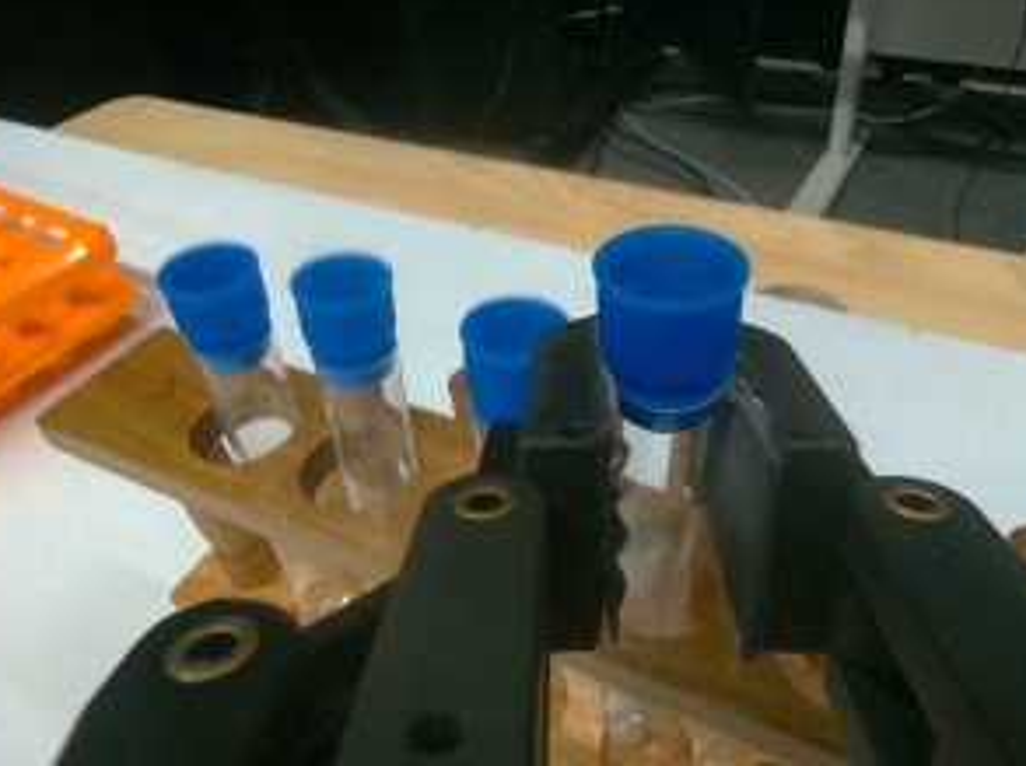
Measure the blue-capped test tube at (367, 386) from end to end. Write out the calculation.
Actual span ≈ 4.4 cm
Edge pixels: (335, 257), (394, 491)
Span in the image = sqrt((394 - 335)^2 + (491 - 257)^2) = 241 px
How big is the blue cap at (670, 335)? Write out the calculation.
Actual span ≈ 2.0 cm
Edge pixels: (670, 225), (670, 428)
Span in the image = 428 - 225 = 203 px
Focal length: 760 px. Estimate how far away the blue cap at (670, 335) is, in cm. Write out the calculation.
Distance from the camera = focal length * actual span / span in the image = 760 * 2.0 / 203 = 7.5 cm
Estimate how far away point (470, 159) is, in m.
0.471
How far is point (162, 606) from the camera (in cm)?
22.1
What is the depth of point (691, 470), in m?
0.082
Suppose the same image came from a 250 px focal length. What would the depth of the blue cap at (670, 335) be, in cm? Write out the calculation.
Distance from the camera = focal length * actual span / span in the image = 250 * 2.0 / 203 = 2.5 cm
